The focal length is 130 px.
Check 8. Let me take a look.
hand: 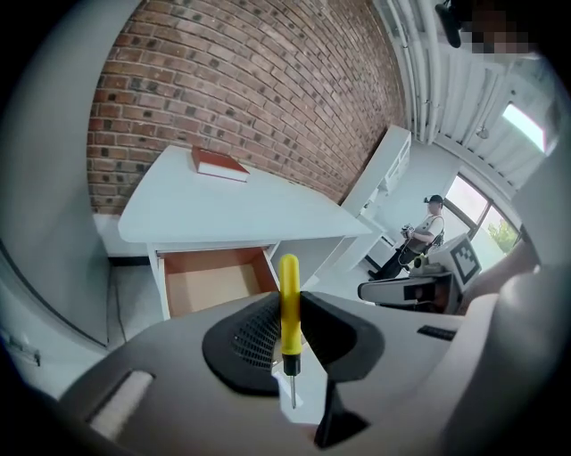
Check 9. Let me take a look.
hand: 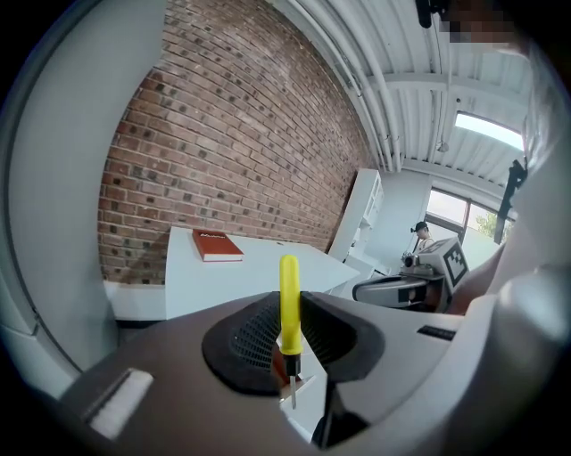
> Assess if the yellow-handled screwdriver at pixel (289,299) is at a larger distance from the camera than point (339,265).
no
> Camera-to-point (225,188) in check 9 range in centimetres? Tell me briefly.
Estimated at 72.6 centimetres.
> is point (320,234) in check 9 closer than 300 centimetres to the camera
yes
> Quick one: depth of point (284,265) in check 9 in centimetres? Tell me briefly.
Estimated at 11.6 centimetres.
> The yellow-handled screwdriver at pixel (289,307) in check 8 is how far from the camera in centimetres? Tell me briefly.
10.5 centimetres from the camera.
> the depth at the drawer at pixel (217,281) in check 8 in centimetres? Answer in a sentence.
It's roughly 36.4 centimetres from the lens.
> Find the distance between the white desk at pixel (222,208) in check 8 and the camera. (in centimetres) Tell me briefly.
Approximately 25.6 centimetres.
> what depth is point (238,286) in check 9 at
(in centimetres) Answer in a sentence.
The camera is 39.8 centimetres from point (238,286) in check 9.
